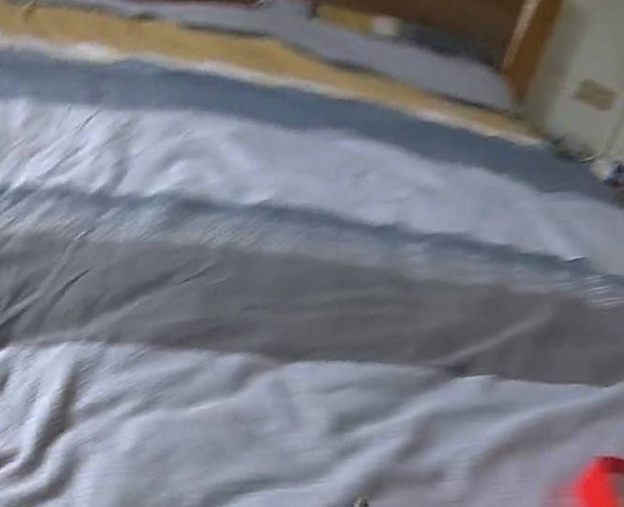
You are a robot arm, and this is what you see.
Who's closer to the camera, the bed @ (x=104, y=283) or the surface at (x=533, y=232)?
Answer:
The bed @ (x=104, y=283) is closest.
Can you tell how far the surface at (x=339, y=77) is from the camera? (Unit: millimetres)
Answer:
It's roughly 1359 millimetres from the lens.
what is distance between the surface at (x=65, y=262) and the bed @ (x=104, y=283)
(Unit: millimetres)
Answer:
That's roughly 47 millimetres.
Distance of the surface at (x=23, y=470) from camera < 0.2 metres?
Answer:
no
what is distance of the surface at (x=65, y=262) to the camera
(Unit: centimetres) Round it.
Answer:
It's about 46 centimetres away.
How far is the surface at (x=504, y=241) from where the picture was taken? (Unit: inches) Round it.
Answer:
Its depth is about 29 inches.
